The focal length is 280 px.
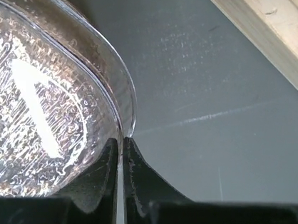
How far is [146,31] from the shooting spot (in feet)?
0.63

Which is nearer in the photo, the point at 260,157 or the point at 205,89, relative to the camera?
the point at 205,89

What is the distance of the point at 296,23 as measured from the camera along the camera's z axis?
14.9cm

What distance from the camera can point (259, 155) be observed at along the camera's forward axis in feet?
0.79

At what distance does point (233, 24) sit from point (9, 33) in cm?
14.5

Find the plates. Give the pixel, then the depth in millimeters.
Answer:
(7, 96), 146 millimeters

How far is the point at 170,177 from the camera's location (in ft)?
0.79

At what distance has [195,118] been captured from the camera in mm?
222

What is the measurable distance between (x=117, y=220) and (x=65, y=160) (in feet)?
0.28

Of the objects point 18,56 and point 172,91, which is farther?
point 172,91

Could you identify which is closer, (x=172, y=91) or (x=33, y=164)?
(x=33, y=164)

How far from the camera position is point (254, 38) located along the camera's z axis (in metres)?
0.19

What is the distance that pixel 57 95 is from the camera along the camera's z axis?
15.0 cm

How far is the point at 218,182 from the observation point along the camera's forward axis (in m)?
0.25

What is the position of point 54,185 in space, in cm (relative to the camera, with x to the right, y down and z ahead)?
(-5.7, 4.4, 16.5)

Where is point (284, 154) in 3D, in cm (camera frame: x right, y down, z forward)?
(11.3, 3.6, 24.3)

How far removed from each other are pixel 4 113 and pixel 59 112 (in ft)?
0.10

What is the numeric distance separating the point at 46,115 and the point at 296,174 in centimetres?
21.7
